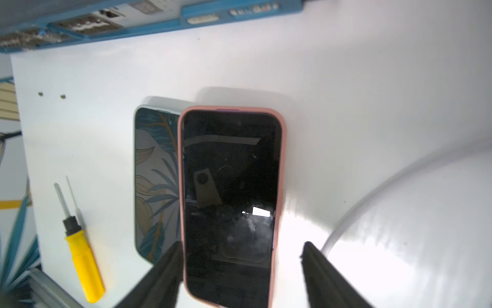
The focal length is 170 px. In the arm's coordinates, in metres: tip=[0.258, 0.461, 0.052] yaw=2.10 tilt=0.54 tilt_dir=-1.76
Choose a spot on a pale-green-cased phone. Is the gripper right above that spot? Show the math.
Pale-green-cased phone: at (154, 173)
Going straight down, the gripper lands at: (259, 226)
Gap right in the image ≈ -0.099 m
Gap up in the image ≈ 0.024 m
Image right, in the arm's axes = (cos(yaw), sin(yaw)) = (cos(2.10), sin(2.10)) = (-0.505, 0.863)
Image up, in the arm's axes = (-sin(yaw), cos(yaw)) = (-0.863, -0.505)
Move = gap right · image right + gap up · image up = -0.099 · (-0.505, 0.863) + 0.024 · (-0.863, -0.505) = (0.029, -0.098) m
Target = tip + move = (0.258, 0.461) + (0.029, -0.098) = (0.287, 0.363) m
Length of the move = √(0.029² + (-0.098)²) = 0.102 m
Lined up (within 0.02 m)? 0.102 ≥ 0.02, so no
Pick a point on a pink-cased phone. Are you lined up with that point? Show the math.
Pink-cased phone: at (231, 173)
Going straight down, the gripper lands at: (259, 226)
Gap right in the image ≈ -0.018 m
Gap up in the image ≈ 0.034 m
Image right, in the arm's axes = (cos(yaw), sin(yaw)) = (cos(2.10), sin(2.10)) = (-0.505, 0.863)
Image up, in the arm's axes = (-sin(yaw), cos(yaw)) = (-0.863, -0.505)
Move = gap right · image right + gap up · image up = -0.018 · (-0.505, 0.863) + 0.034 · (-0.863, -0.505) = (-0.020, -0.033) m
Target = tip + move = (0.258, 0.461) + (-0.020, -0.033) = (0.238, 0.428) m
Length of the move = √((-0.020)² + (-0.033)²) = 0.039 m
Lined up (within 0.02 m)? 0.039 ≥ 0.02, so no
